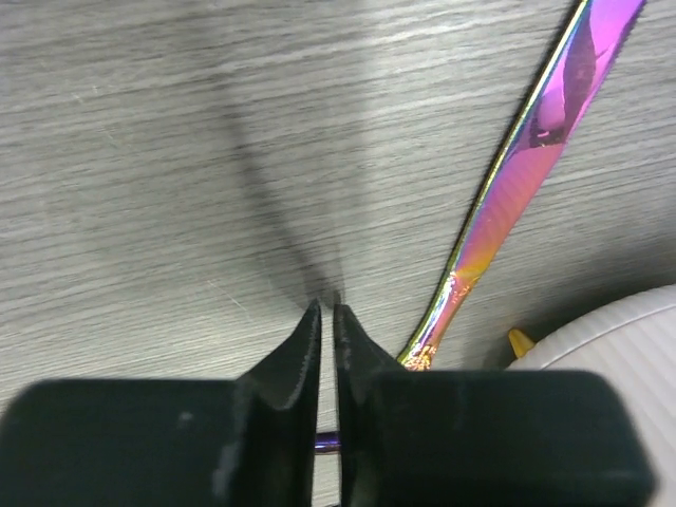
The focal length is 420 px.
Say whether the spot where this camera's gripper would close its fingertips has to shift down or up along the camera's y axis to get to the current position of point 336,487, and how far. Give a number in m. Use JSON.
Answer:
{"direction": "down", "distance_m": 0.021}

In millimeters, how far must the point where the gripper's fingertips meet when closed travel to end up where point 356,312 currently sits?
13

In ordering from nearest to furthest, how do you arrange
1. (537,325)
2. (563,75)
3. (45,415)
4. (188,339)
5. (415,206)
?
1. (45,415)
2. (563,75)
3. (415,206)
4. (188,339)
5. (537,325)

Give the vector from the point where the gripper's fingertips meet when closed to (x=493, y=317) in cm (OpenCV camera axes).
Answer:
(7.1, 0.9, 3.1)

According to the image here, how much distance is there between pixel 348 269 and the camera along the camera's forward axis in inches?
5.49

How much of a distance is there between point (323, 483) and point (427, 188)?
85 millimetres

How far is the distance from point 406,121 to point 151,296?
0.092 meters

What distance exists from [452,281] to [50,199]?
0.126m

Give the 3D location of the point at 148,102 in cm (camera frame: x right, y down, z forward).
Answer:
(-4.1, -3.3, 8.9)

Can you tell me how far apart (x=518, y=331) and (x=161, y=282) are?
15.3 centimetres

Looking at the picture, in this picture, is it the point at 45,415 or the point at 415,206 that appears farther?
the point at 415,206

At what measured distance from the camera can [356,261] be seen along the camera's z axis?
0.137m

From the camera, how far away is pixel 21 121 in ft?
0.283

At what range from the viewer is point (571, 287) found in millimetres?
178

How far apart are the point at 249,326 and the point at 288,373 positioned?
7.2 cm

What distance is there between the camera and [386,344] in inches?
6.97

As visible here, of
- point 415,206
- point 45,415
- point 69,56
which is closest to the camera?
point 45,415

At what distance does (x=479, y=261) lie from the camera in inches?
5.83

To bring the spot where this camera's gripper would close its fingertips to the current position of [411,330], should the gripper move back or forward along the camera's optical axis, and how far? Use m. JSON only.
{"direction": "forward", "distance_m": 0.024}

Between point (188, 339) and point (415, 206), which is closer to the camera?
point (415, 206)

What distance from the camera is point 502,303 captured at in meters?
0.174

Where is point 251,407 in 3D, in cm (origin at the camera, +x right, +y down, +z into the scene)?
(-0.7, 1.2, 3.2)

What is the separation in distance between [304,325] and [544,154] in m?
0.085

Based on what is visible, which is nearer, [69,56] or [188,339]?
[69,56]

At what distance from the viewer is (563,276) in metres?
0.170

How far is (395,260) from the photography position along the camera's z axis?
14.1cm

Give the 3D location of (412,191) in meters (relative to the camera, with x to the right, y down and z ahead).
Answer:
(0.022, -0.019, 0.122)
